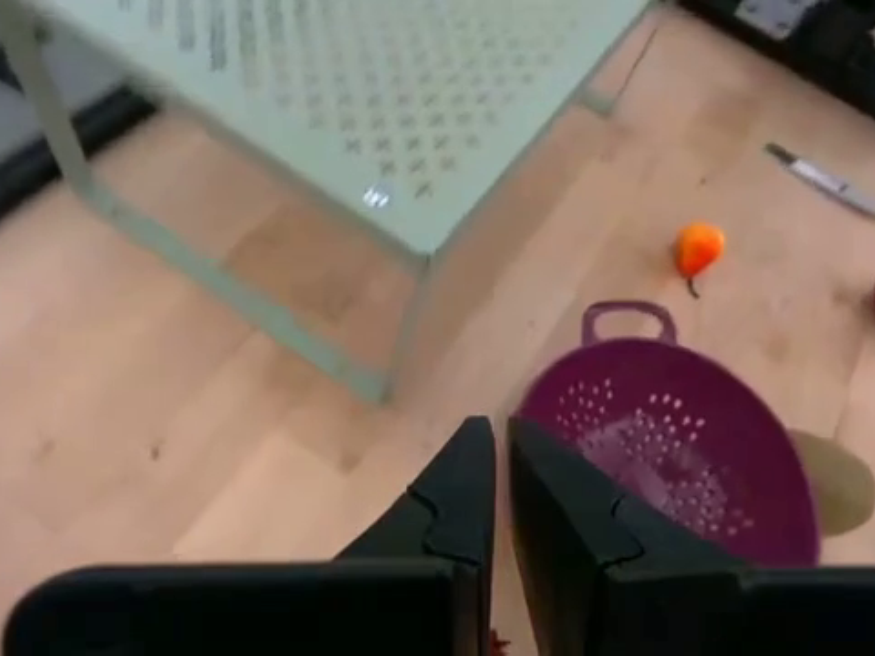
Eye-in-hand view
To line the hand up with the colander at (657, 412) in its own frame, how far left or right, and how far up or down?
right: 10cm, then down: 9cm
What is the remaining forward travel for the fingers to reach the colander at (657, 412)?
roughly 18cm
